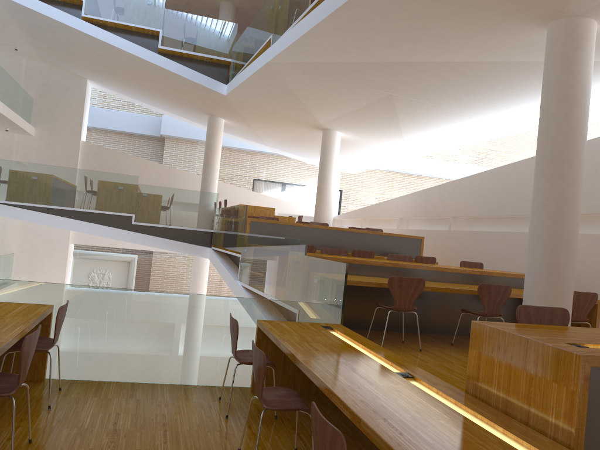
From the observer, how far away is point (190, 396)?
411 cm

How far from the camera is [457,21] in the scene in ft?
17.4

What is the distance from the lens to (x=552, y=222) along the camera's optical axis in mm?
4791

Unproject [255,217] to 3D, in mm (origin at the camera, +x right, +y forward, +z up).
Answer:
(-852, 10002, 152)

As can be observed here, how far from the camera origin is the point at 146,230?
35.0ft

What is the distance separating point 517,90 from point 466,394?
567cm

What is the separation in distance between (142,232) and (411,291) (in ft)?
23.5

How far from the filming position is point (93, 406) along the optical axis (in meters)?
3.68

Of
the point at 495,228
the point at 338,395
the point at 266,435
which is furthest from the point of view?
the point at 495,228

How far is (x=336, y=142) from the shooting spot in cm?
1172

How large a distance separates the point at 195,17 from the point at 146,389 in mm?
8596

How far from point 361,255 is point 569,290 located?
369 centimetres

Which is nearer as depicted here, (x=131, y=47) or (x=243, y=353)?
(x=243, y=353)

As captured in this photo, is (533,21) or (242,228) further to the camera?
(242,228)

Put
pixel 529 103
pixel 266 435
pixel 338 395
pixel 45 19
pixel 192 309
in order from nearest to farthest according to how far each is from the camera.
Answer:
pixel 338 395
pixel 266 435
pixel 192 309
pixel 529 103
pixel 45 19

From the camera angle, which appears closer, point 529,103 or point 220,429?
point 220,429

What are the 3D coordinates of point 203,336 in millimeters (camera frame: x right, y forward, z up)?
(-824, 4415, -948)

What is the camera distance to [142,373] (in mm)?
4315

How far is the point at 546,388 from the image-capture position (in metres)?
2.25

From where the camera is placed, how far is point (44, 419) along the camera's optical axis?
336 centimetres

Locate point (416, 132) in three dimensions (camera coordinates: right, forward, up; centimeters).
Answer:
(231, 1033, 185)

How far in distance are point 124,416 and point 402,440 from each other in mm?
2286

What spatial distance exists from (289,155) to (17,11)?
317 inches
